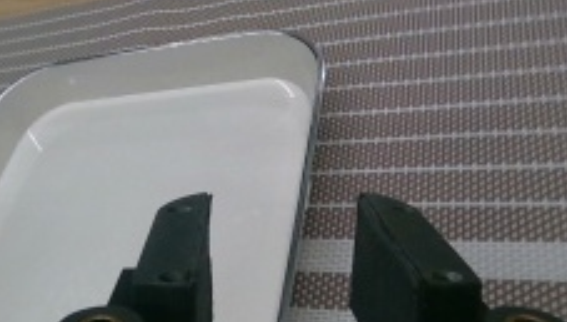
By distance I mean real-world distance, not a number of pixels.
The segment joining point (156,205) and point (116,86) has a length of 8 centimetres.
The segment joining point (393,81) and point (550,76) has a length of 5 centimetres.
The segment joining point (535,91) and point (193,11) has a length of 16 centimetres.
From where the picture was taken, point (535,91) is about 18 centimetres away.
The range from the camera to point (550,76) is 18 centimetres.
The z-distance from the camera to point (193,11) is 26 centimetres.
